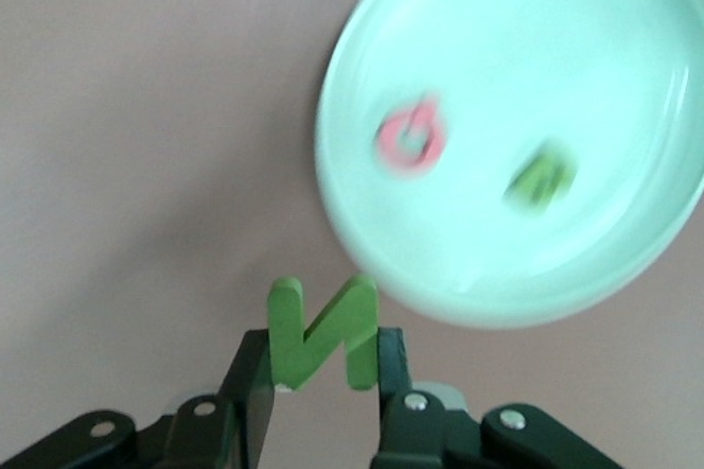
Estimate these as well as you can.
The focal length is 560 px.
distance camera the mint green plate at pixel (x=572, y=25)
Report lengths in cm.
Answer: 26.9 centimeters from the camera.
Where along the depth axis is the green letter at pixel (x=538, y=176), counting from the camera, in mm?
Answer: Roughly 286 millimeters.
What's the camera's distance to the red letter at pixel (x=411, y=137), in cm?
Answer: Around 27.3 centimeters.
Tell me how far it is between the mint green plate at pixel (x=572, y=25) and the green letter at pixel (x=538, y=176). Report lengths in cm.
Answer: It's about 7.7 centimeters.
